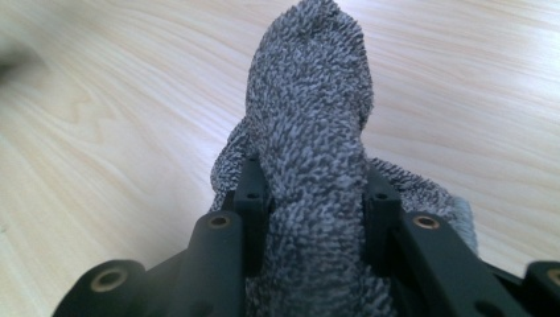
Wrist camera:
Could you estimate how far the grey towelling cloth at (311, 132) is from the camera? The grey towelling cloth at (311, 132) sits about 78mm away.
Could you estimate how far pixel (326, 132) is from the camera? Pixel (326, 132) sits about 78mm away.
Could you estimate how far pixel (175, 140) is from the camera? Pixel (175, 140) sits about 215mm away.
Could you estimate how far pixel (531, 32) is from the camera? Pixel (531, 32) sits about 198mm away.
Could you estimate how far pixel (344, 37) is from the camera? Pixel (344, 37) sits about 88mm away.
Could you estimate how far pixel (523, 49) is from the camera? Pixel (523, 49) sits about 193mm away.
